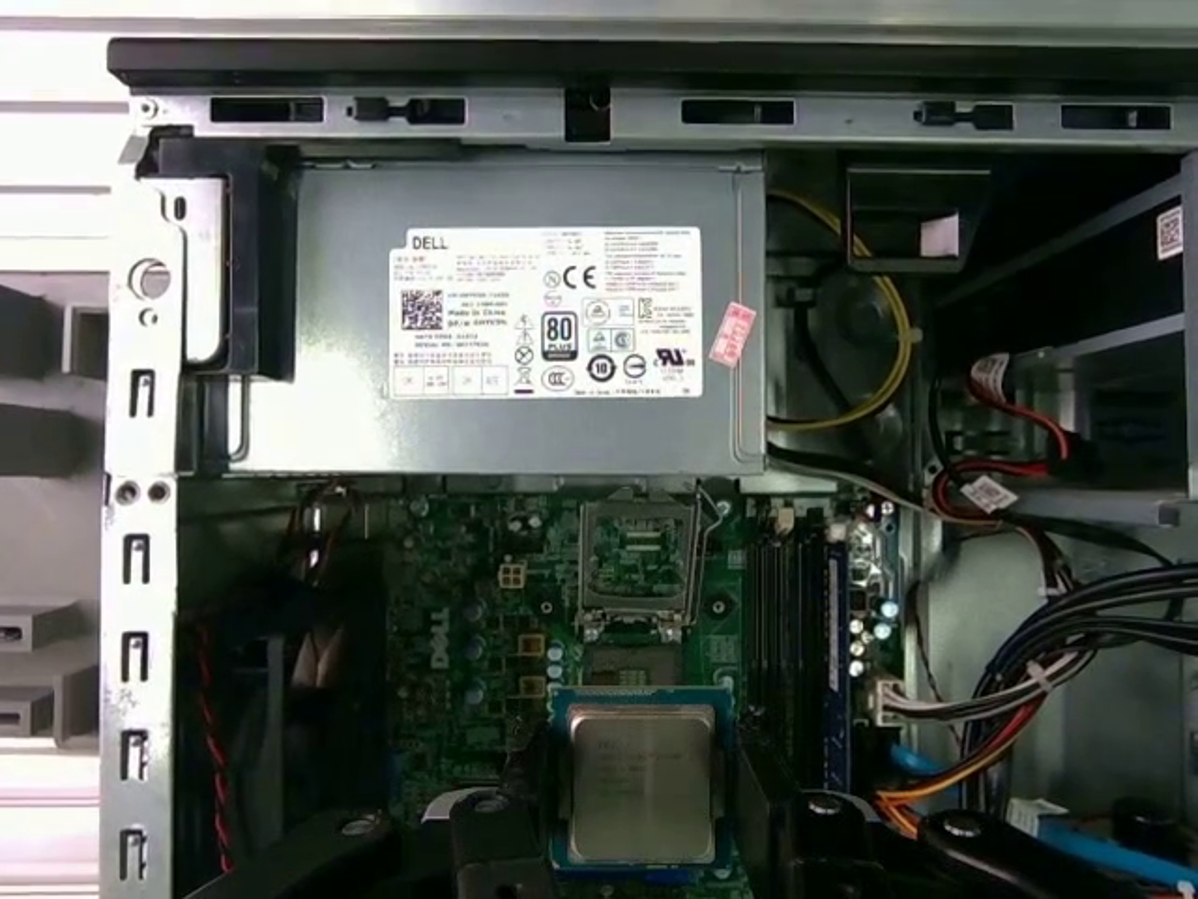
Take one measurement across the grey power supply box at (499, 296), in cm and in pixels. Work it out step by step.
Physical size ≈ 7.9 cm
Endpoints: (498, 472), (500, 152)
Apparent size = √((500 - 498)² + (472 - 152)²) = 320 px
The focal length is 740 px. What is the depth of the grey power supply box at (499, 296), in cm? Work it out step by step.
Distance from the camera = focal length × physical size / apparent size = 740 × 7.9 / 320 = 18.3 cm
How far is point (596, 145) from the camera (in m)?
0.178
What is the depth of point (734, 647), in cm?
32.4
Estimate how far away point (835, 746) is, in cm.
29.9
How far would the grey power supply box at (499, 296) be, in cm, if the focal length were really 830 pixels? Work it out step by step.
Distance from the camera = focal length × physical size / apparent size = 830 × 7.9 / 320 = 20.5 cm
